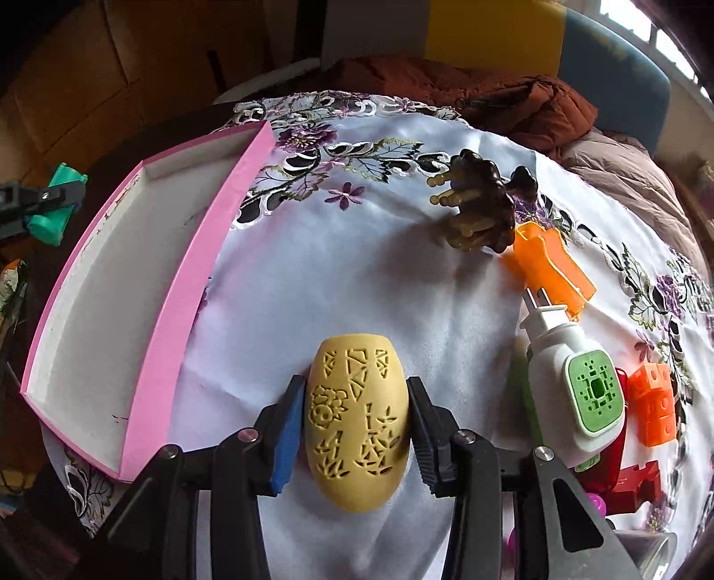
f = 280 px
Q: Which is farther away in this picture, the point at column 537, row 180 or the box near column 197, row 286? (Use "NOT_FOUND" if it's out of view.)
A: the point at column 537, row 180
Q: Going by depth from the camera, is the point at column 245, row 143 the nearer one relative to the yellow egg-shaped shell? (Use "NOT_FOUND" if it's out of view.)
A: no
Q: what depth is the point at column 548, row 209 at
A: 18.5 cm
